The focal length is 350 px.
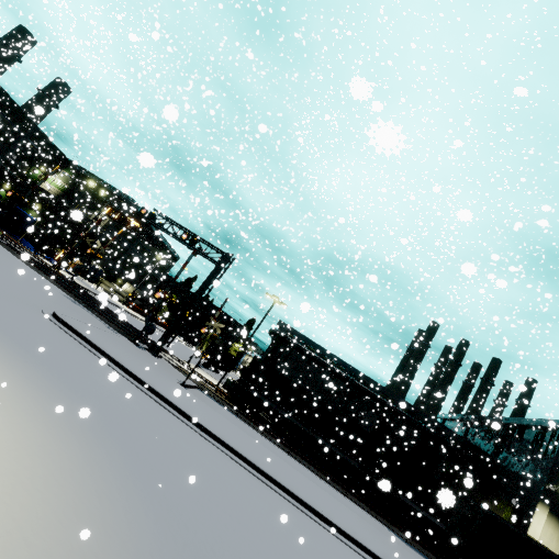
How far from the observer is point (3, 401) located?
6.65 meters

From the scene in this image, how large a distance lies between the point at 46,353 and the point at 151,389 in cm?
461

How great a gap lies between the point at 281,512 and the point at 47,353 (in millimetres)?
8817

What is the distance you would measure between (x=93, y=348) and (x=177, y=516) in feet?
34.1

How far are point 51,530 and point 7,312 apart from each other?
10.3m

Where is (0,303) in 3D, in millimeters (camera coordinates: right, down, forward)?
(-9906, 857, 12716)

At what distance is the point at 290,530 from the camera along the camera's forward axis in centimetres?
1014

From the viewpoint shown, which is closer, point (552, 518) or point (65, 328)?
point (65, 328)

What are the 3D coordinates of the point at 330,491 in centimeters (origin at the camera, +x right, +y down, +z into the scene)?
(293, 1224, 2041)

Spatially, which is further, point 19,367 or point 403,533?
point 403,533

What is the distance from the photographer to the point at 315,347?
1837 inches

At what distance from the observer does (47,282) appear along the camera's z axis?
2607cm

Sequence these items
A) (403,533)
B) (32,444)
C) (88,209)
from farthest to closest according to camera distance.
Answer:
(88,209), (403,533), (32,444)

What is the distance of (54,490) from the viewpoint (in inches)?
206

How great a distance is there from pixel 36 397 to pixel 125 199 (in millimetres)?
56233

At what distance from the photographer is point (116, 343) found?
62.7ft

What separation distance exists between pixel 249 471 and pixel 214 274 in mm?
15587

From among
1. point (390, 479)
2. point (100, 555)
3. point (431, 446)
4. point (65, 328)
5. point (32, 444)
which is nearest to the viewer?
point (100, 555)

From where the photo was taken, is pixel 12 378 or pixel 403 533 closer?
pixel 12 378

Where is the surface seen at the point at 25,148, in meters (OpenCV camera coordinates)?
(-40.36, -20.82, 56.54)

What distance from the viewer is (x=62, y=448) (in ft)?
21.0

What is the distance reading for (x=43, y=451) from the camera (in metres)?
5.95

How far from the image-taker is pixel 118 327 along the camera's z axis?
2680 centimetres
